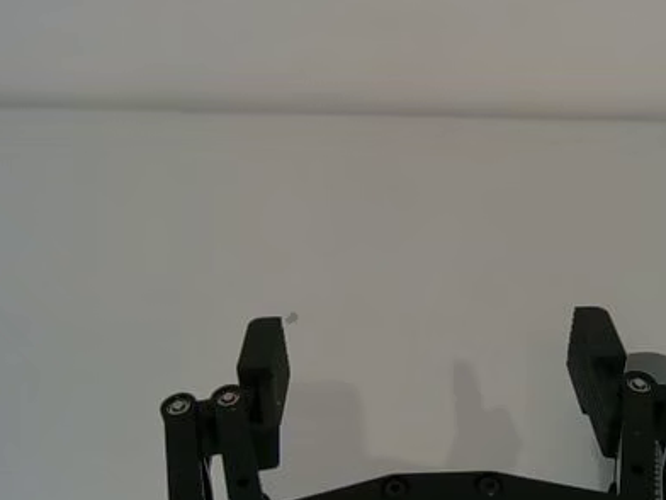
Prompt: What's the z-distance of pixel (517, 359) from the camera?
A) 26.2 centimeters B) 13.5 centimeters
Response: A

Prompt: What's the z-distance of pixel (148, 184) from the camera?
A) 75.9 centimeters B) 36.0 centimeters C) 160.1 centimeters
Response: B

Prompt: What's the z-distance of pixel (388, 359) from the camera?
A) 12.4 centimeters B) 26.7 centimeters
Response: B

